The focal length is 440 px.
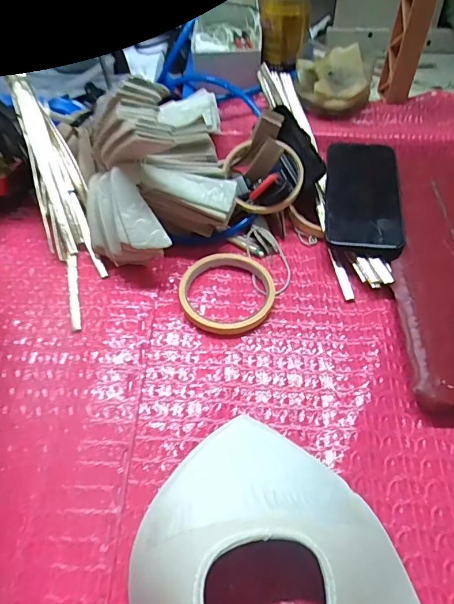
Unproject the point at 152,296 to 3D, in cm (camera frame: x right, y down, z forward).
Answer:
(-7.2, -0.5, 42.3)

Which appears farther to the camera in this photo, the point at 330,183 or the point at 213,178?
the point at 330,183

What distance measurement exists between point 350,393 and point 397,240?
0.17 meters

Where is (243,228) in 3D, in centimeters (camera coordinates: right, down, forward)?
(1.8, -7.9, 47.4)

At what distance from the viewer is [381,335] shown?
39.3cm

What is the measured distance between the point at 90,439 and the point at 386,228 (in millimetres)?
334

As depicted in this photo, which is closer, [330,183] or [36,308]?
[36,308]

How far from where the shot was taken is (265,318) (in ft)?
1.35

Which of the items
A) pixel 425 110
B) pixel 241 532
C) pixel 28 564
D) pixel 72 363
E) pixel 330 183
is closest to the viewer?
pixel 241 532

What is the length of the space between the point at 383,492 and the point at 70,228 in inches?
14.82

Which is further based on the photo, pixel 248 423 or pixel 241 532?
pixel 248 423

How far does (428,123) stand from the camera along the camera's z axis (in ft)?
1.82

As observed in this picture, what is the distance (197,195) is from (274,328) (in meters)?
0.15

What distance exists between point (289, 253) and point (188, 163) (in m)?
0.14

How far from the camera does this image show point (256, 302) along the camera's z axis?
42.1 centimetres

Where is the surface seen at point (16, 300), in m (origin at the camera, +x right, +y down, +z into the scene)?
(-0.202, -0.001, 0.422)

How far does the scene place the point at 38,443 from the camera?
0.33 meters

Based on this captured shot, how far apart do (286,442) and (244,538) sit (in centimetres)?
8.8

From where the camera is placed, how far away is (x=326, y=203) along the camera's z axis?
0.48 m

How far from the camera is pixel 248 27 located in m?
0.67

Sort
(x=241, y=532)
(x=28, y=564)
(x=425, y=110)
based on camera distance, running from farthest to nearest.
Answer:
(x=425, y=110) → (x=28, y=564) → (x=241, y=532)

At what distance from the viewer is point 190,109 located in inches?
20.13

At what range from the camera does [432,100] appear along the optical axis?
578mm
